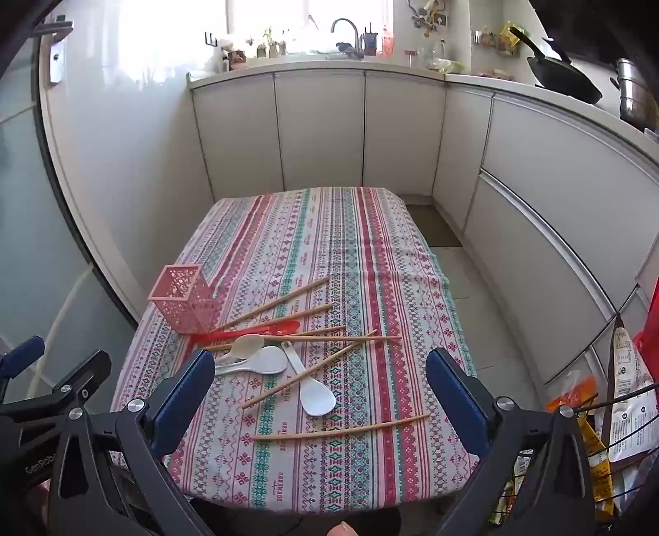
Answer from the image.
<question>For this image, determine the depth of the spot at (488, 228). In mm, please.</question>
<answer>798</answer>
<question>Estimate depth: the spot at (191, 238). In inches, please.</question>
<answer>24.2</answer>
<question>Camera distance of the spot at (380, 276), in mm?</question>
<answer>485</answer>
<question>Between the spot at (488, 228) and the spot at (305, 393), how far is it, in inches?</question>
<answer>34.7</answer>
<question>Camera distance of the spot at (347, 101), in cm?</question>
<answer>93.4</answer>
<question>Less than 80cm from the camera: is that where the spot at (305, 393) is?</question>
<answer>yes</answer>
